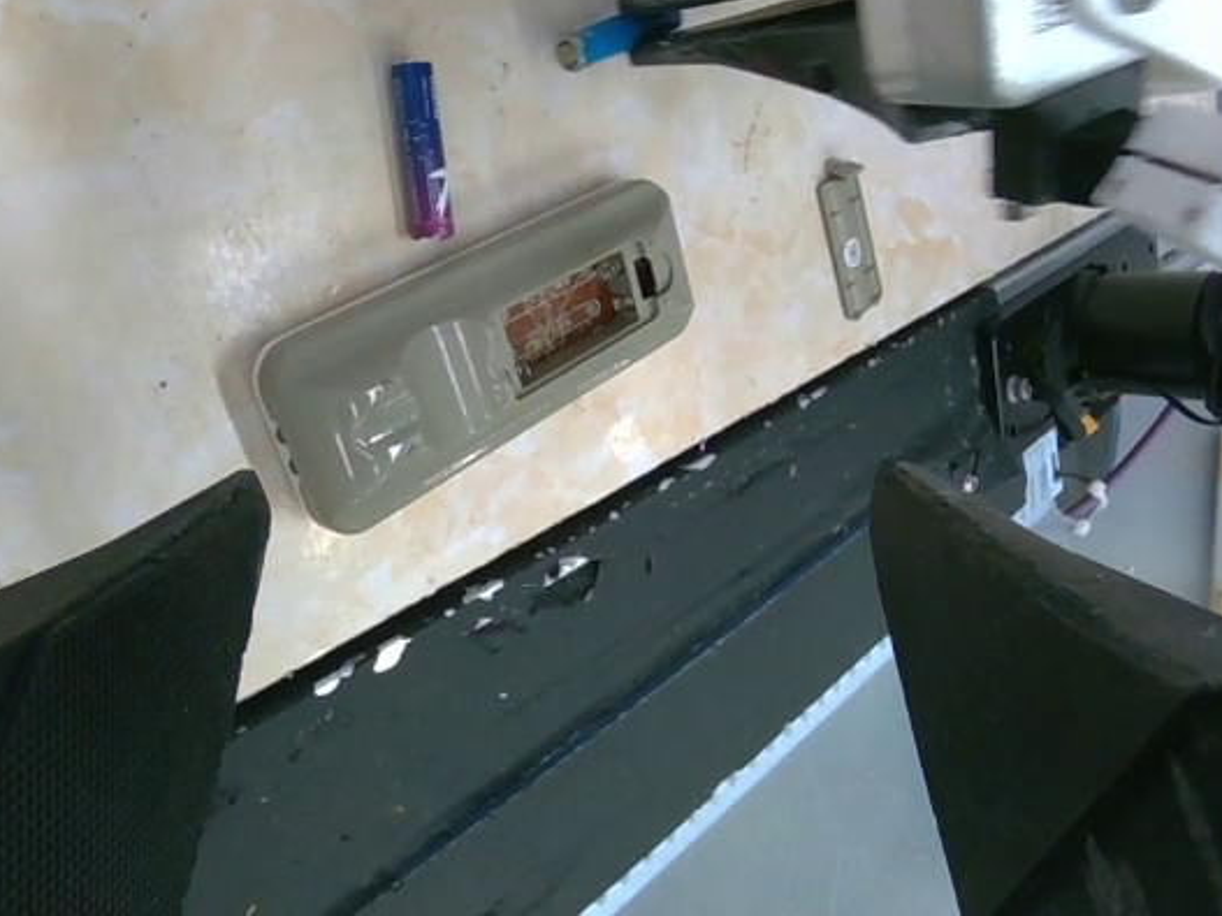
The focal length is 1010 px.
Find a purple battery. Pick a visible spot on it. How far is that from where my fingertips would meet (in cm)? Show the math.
Where the fingertips would meet: pixel (575, 490), depth ≈ 14.9 cm
Purple battery: pixel (411, 80), depth ≈ 24.3 cm
Ahead = object depth − fingertip depth = 24.3 − 14.9 = 9.4 cm
Right of the fingertips ≈ -4.0 cm
Down from the fingertips ≈ -8.7 cm
Straight-line distance = √(ahead² + right² + down²) = √(9.4² + (-4.0)² + (-8.7)²) = 13.4 cm
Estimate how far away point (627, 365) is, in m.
0.29
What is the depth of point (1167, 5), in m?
0.13
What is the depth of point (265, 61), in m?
0.23
